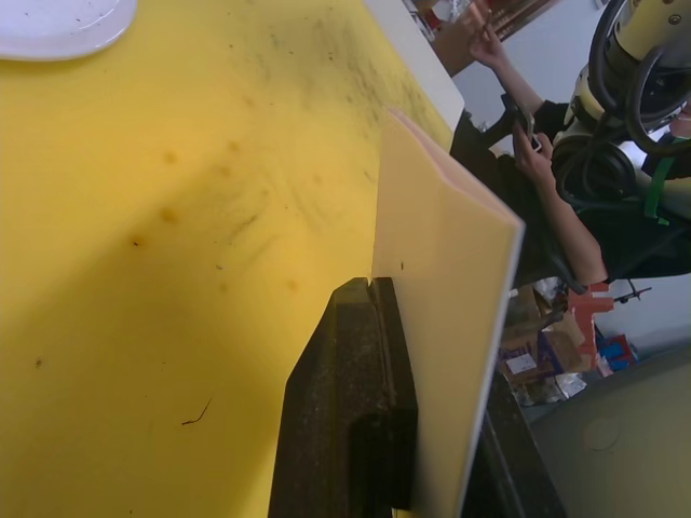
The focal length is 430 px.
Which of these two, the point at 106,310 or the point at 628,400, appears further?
the point at 628,400

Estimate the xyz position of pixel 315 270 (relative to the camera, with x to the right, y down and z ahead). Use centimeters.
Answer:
(-1.2, 0.5, 18.4)

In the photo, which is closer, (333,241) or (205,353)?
(205,353)

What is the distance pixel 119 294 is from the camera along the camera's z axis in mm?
116

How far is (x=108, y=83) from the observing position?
0.141 m

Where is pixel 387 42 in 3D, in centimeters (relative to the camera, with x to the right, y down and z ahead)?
(4.1, -19.9, 38.9)

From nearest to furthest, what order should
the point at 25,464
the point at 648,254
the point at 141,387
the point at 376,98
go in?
1. the point at 25,464
2. the point at 141,387
3. the point at 376,98
4. the point at 648,254

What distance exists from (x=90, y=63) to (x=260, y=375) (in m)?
0.117

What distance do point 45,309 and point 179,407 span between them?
4.2 cm

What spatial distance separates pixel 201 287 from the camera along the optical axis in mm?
136

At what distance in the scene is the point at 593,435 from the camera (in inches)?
8.31

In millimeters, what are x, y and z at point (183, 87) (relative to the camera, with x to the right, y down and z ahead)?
(-63, -67, 166)

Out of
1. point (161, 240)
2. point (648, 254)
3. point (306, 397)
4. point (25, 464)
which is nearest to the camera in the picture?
point (306, 397)

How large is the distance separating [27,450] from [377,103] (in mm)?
287

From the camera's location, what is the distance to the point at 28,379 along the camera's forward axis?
0.308 ft

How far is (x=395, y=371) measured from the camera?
62mm

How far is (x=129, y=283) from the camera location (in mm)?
119

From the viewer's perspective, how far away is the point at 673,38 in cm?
25.4

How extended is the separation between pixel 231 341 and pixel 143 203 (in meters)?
0.051

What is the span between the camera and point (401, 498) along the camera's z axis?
63mm

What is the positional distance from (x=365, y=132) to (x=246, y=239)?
150mm

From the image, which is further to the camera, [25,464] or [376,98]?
[376,98]
